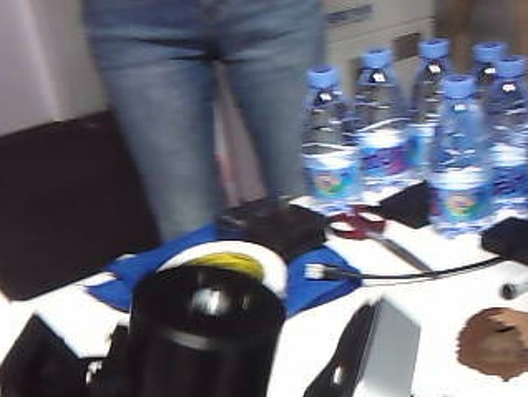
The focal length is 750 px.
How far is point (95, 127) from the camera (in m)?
3.640
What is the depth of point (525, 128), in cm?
80.9
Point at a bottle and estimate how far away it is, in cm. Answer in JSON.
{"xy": [460, 168], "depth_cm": 76.4}
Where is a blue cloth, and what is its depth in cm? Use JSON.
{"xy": [306, 293], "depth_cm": 69.8}
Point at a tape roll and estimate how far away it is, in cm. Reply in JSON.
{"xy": [228, 251], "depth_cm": 71.9}
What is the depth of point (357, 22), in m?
2.127
